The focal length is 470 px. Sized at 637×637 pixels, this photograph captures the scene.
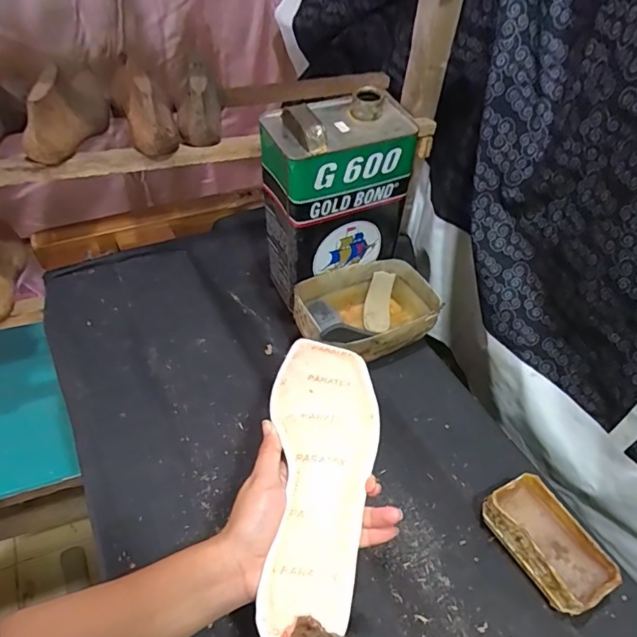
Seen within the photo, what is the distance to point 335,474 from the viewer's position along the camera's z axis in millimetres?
344

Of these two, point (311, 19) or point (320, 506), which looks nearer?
point (320, 506)

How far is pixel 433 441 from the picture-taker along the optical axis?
0.547 metres

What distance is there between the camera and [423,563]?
1.535 feet

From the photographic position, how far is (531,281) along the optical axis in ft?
2.274

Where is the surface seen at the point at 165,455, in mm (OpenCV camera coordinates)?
(-171, 156, 509)

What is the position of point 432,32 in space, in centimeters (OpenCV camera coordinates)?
(16.2, -39.5, 72.1)

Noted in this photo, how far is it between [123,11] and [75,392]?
585mm

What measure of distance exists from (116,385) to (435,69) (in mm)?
645

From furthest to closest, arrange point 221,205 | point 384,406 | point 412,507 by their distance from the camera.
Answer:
point 221,205 > point 384,406 > point 412,507

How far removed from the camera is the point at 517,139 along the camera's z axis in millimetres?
665

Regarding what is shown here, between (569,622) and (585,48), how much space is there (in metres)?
0.631

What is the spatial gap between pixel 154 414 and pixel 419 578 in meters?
0.351

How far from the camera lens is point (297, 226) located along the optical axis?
57.9cm

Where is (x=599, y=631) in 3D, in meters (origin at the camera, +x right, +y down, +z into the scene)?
(0.266, 0.296, 0.403)

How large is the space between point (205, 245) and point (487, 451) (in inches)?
20.63

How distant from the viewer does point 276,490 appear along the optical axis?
32.5 centimetres

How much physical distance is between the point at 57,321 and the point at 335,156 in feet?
1.388

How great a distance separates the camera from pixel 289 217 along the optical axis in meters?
0.575

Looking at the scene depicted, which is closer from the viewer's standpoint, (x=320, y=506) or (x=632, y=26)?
(x=320, y=506)

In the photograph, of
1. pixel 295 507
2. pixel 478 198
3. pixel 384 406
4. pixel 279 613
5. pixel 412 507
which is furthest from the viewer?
pixel 478 198

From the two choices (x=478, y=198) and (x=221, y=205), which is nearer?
(x=478, y=198)

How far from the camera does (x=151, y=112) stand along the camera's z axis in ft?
1.902
